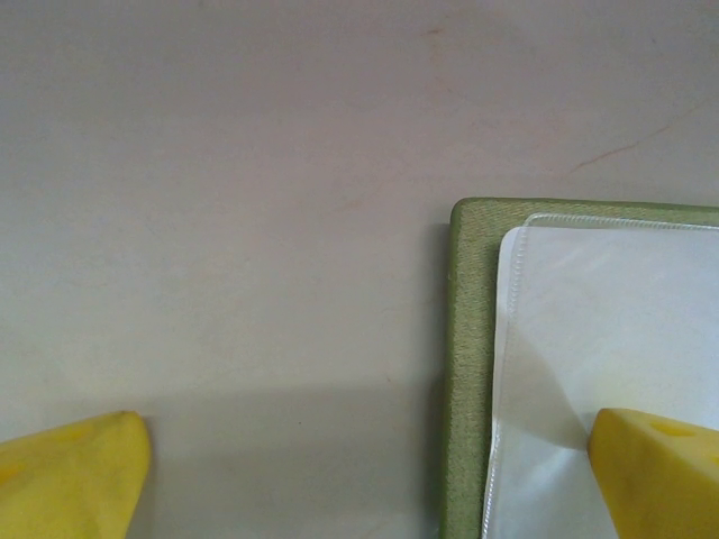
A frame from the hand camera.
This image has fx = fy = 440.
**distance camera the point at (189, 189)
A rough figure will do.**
95 millimetres

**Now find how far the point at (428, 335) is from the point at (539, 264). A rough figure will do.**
30 millimetres

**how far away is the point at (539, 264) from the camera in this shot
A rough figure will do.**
100 millimetres

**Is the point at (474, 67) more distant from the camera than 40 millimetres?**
yes

